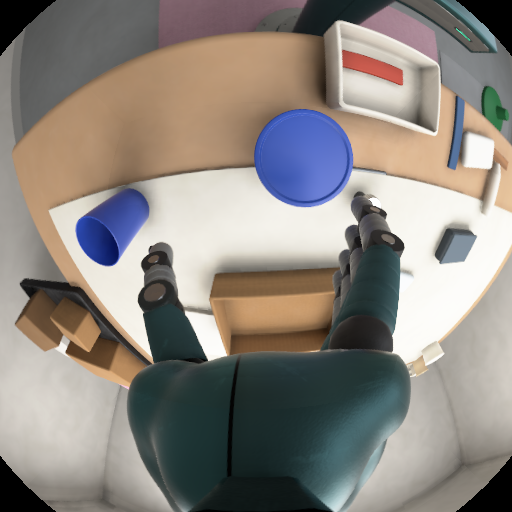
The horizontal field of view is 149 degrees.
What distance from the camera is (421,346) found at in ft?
2.647

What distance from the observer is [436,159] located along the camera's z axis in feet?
0.741

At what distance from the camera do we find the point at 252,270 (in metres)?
0.382

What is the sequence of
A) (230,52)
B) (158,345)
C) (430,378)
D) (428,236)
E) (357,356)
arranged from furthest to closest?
(430,378) → (428,236) → (230,52) → (158,345) → (357,356)

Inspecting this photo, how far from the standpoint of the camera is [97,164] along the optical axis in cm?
23.9

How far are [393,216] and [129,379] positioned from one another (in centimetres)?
117.9

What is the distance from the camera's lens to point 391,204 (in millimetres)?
288

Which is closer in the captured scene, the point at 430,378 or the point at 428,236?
the point at 428,236

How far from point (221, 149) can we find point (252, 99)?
85mm

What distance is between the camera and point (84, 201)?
0.272 m

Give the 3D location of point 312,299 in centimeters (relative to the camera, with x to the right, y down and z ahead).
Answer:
(12.8, 9.8, 42.2)

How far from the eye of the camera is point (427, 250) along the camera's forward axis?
0.352 metres

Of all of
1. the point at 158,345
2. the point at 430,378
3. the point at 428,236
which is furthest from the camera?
the point at 430,378

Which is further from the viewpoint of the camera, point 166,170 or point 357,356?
point 166,170

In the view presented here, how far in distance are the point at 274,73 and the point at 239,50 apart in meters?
0.060

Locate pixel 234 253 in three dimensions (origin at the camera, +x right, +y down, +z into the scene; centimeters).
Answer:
(-3.9, -0.5, 35.5)

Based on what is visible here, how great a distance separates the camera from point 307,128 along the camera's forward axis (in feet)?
0.519

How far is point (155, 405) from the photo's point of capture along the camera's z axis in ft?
0.104

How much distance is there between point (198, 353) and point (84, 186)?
400mm

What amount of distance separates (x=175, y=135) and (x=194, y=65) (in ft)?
0.361

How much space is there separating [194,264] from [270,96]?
0.319m

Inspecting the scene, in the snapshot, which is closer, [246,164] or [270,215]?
[246,164]

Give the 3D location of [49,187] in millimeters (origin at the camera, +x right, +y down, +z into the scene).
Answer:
(-466, -154, 243)
